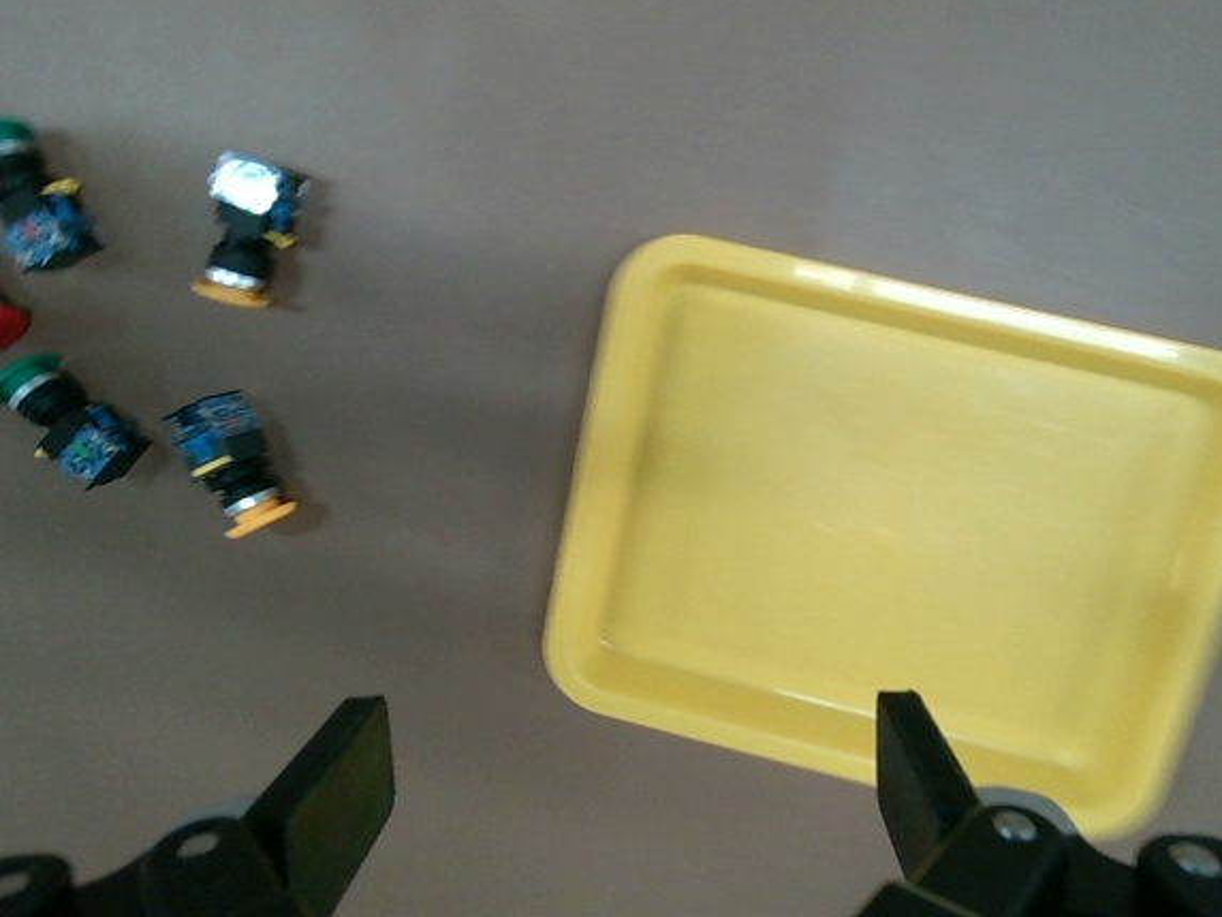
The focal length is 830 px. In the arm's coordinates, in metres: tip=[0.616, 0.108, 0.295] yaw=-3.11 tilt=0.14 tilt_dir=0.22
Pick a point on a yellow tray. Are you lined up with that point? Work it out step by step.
Yellow tray: at (857, 484)
Going straight down, the gripper lands at: (736, 440)
Offset right in the picture ≈ 0.065 m
Offset up in the picture ≈ -0.023 m
Picture right, in the arm's axes = (cos(yaw), sin(yaw)) = (cos(-3.11), sin(-3.11)) = (-1.000, -0.032)
Picture up, in the arm's axes = (-sin(yaw), cos(yaw)) = (0.032, -1.000)
Move = offset right × picture right + offset up × picture up = 0.065 × (-1.000, -0.032) + (-0.023) × (0.032, -1.000) = (-0.066, 0.021) m
Goal = tip + move = (0.616, 0.108) + (-0.066, 0.021) = (0.550, 0.129) m
Distance to move = √((-0.066)² + 0.021²) = 0.069 m
Lined up (within 0.02 m)? 0.069 ≥ 0.02, so no
